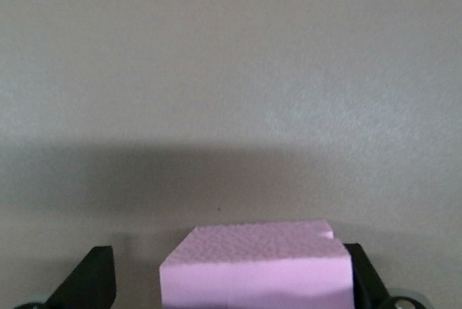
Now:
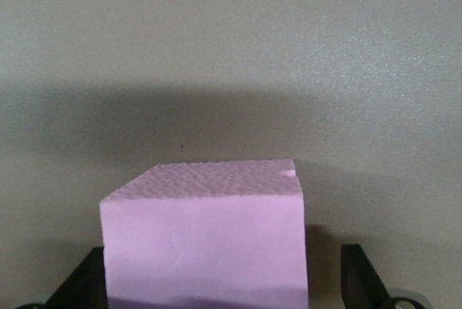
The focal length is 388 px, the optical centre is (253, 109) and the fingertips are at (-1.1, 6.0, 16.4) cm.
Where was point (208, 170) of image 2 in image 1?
[248, 233]
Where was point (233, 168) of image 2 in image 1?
[272, 230]
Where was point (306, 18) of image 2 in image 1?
[333, 87]
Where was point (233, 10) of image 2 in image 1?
[265, 80]
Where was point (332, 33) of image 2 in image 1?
[357, 100]
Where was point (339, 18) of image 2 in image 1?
[363, 87]
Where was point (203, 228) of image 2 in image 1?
[258, 291]
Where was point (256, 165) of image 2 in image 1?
[293, 227]
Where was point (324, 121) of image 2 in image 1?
[354, 182]
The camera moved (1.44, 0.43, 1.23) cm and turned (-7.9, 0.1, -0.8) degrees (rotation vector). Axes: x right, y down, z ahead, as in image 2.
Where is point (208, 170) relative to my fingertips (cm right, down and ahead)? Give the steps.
Same point in image 1: (248, 233)
Lens distortion: small
Corrected for the turn = (248, 233) rotated by (7.9, -0.1, 0.8) degrees = (246, 176)
Parallax in x = 246 - 208 = 38 px
Pixels from centre = 246 - 253 = -7 px
Depth = (focal length * move right - pixels from centre * move ahead) / parallax = (388 * 1.44 - (-7) * 1.23) / 38 = (558.72 - (-8.61)) / 38 = 567.33 / 38 = 14.9 cm
Right of the camera = (x - centre x) * depth / focal length = (208 - 253) * 14.9 / 388 = -1.7 cm
Down from the camera = (y - centre y) * depth / focal length = (170 - 109) * 14.9 / 388 = 2.3 cm
Offset = (right, down, depth) - fingertips = (-1.7, 2.3, 14.9) - (-1.1, 6.0, 16.4) = (-0.6, -3.7, -1.5) cm
Would the fingertips close on that exact spot? no
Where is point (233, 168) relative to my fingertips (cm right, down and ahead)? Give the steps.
Same point in image 1: (272, 230)
Lens distortion: small
Corrected for the turn = (272, 230) rotated by (7.9, -0.1, 0.8) degrees = (269, 174)
Parallax in x = 269 - 233 = 36 px
Pixels from centre = 269 - 253 = 16 px
Depth = (focal length * move right - pixels from centre * move ahead) / parallax = (388 * 1.44 - 16 * 1.23) / 36 = (558.72 - 19.68) / 36 = 539.04 / 36 = 15.0 cm
Right of the camera = (x - centre x) * depth / focal length = (233 - 253) * 15.0 / 388 = -0.8 cm
Down from the camera = (y - centre y) * depth / focal length = (168 - 109) * 15.0 / 388 = 2.3 cm
Offset = (right, down, depth) - fingertips = (-0.8, 2.3, 15.0) - (-1.1, 6.0, 16.4) = (0.3, -3.7, -1.4) cm
Would the fingertips close on that exact spot? no
